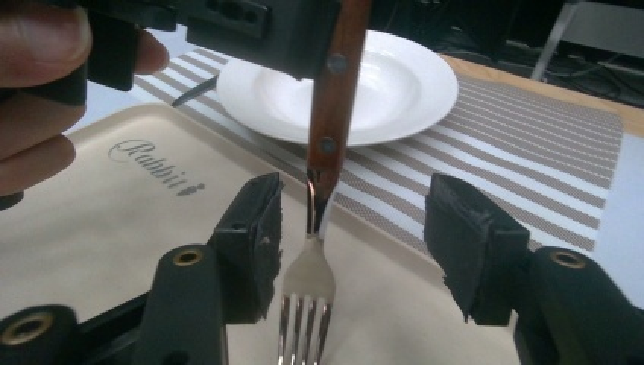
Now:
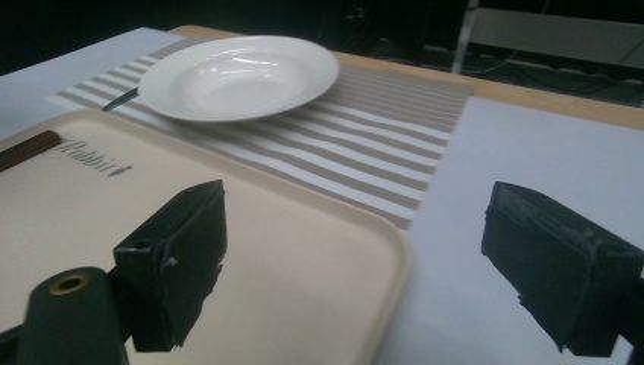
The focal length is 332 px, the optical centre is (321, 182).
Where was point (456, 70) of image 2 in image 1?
[539, 72]
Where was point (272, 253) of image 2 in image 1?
[382, 349]
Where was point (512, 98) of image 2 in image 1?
out of view
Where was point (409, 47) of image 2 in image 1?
[487, 41]
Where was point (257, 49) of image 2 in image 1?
hidden
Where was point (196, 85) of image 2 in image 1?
[279, 85]
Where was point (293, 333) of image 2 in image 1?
out of view
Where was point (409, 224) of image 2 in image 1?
hidden
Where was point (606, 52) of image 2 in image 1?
out of view
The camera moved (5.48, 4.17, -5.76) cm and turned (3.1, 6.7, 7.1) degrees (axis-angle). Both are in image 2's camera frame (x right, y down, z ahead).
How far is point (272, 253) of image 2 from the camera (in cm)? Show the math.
In image 1: (382, 349)
Lens distortion: small
Corrected for the turn = (382, 349) rotated by (-3.1, -6.7, -7.1) degrees = (365, 362)
Shift in y = 362 - 253 = 109 px
Pixels from centre = 362 - 182 = 180 px
Depth = (focal length * move down - pixels from centre * move ahead) / shift = (332 * 4.17 - 180 * (-5.76)) / 109 = (1384.44 - (-1036.8)) / 109 = 2421.24 / 109 = 22.2 cm
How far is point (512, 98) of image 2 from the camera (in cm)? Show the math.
In image 1: out of view, so can't triangulate
Depth by eye ≈ 41.3 cm
